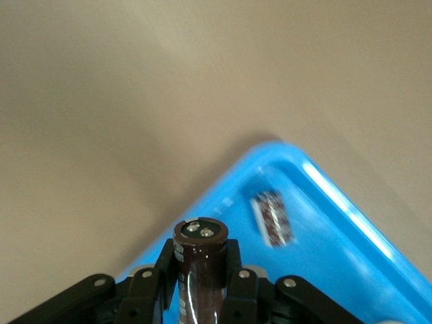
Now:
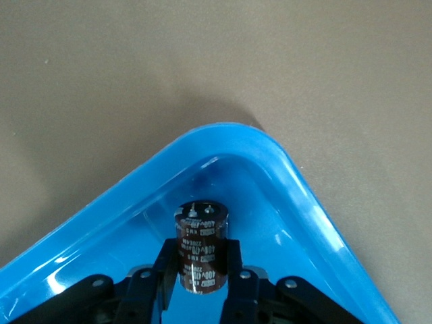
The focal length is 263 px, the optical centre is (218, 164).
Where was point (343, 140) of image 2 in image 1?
[339, 147]
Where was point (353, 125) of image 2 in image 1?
[342, 138]
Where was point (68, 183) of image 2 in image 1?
[177, 202]
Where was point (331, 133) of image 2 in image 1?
[330, 145]
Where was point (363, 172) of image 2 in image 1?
[355, 165]
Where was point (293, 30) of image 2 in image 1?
[298, 94]
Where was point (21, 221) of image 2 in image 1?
[146, 232]
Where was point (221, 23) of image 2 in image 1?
[258, 96]
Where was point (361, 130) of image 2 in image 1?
[348, 140]
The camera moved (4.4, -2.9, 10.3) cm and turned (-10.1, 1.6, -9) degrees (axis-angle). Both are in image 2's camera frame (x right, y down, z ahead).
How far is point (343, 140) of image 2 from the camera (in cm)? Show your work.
Match in image 1: (339, 147)
Lens distortion: small
With the camera's turn undone = (339, 147) rotated by (10.1, -1.6, 9) degrees = (337, 119)
Shift in y = 119 - 140 = -21 px
Pixels from centre = 119 - 164 = -45 px
Depth = (focal length * move down - pixels from centre * move ahead) / shift = (263 * (-2.9) - (-45) * 10.3) / (-21) = (-762.7 - (-463.5)) / (-21) = -299.2 / (-21) = 14.2 cm
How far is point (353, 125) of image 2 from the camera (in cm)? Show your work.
Match in image 1: (342, 138)
Lens distortion: small
With the camera's turn undone = (342, 138) rotated by (10.1, -1.6, 9) degrees = (343, 110)
Shift in y = 110 - 125 = -15 px
Pixels from centre = 110 - 164 = -54 px
Depth = (focal length * move down - pixels from centre * move ahead) / shift = (263 * (-2.9) - (-54) * 10.3) / (-15) = (-762.7 - (-556.2)) / (-15) = -206.5 / (-15) = 13.8 cm
